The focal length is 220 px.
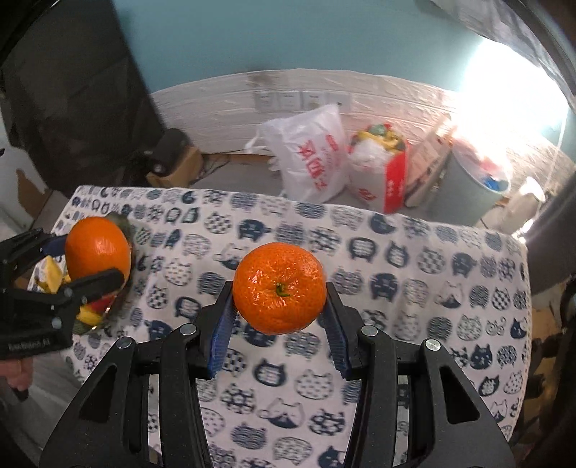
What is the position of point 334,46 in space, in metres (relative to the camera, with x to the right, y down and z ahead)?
(0.166, -0.550, 0.465)

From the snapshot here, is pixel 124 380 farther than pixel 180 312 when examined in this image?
No

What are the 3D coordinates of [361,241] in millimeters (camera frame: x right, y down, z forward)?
(109, 11, 278)

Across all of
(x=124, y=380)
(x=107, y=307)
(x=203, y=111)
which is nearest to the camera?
(x=124, y=380)

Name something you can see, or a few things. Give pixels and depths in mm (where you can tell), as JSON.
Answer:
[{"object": "grey bin", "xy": [468, 190]}, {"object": "cat-print tablecloth", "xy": [396, 273], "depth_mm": 254}, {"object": "red-and-white bag", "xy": [385, 169], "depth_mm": 522}, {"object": "white brick wall", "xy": [223, 97], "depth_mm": 721}, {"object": "white plastic bag", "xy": [309, 154], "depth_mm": 657}, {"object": "cardboard box", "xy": [180, 169], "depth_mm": 887}]

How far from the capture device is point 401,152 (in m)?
0.523

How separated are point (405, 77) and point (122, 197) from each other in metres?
0.840

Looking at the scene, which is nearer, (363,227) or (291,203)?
(363,227)

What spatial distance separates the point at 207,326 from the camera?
0.261 feet

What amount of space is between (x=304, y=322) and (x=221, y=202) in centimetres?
27.8

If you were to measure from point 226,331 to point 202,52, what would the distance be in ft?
2.850

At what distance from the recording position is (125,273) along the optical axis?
14.2 centimetres

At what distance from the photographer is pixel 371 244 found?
272 mm

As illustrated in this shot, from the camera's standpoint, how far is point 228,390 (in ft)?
0.692

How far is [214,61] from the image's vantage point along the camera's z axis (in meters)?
0.591

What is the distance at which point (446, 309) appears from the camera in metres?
0.220

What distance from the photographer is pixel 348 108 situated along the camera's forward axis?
63.4 centimetres

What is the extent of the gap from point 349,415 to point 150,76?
118.8cm
